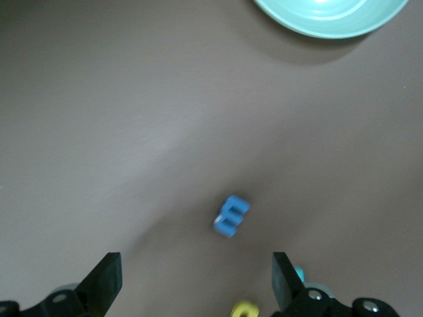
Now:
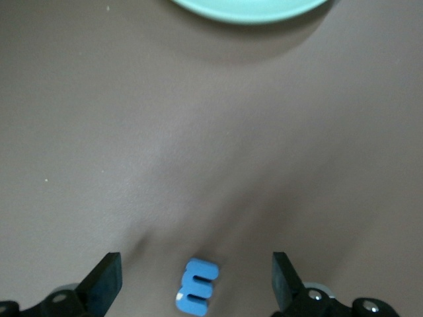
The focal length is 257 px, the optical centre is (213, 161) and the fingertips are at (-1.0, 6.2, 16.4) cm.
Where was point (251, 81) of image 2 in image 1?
[299, 78]
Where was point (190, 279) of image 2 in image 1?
[227, 209]
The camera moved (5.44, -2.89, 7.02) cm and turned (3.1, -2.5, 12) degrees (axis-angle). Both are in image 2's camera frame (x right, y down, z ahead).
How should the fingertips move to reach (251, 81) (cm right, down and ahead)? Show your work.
Same point in image 1: (299, 78)
Lens distortion: small
Corrected for the turn = (299, 78) rotated by (-3.1, 2.5, -12) degrees = (292, 75)
Shift in x = 292 - 251 = 41 px
Pixels from centre = 292 - 213 = 79 px
Depth = (focal length * move right - pixels from centre * move ahead) / shift = (257 * 5.44 - 79 * 7.02) / 41 = (1398.08 - 554.58) / 41 = 843.5 / 41 = 20.6 cm
Right of the camera = (x - centre x) * depth / focal length = (251 - 213) * 20.6 / 257 = 3.0 cm
Down from the camera = (y - centre y) * depth / focal length = (81 - 161) * 20.6 / 257 = -6.4 cm
Offset = (right, down, depth) - fingertips = (3.0, -6.4, 20.6) - (-1.0, 6.2, 16.4) = (4.0, -12.6, 4.2) cm
Would closing now pinch that exact spot? no
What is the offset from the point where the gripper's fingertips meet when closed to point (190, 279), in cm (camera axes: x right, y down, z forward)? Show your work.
Same point in image 1: (227, 209)
Lens distortion: small
Corrected for the turn = (227, 209) rotated by (-3.1, 2.5, -12) degrees = (250, 218)
Shift in y = 218 - 279 = -61 px
Pixels from centre = 218 - 161 = 57 px
Depth = (focal length * move down - pixels from centre * move ahead) / shift = (257 * (-2.89) - 57 * 7.02) / (-61) = (-742.73 - 400.14) / (-61) = -1142.87 / (-61) = 18.7 cm
Right of the camera = (x - centre x) * depth / focal length = (190 - 213) * 18.7 / 257 = -1.7 cm
Down from the camera = (y - centre y) * depth / focal length = (279 - 161) * 18.7 / 257 = 8.6 cm
Offset = (right, down, depth) - fingertips = (-1.7, 8.6, 18.7) - (-1.0, 6.2, 16.4) = (-0.7, 2.4, 2.3) cm
Would closing now pinch that exact spot? no
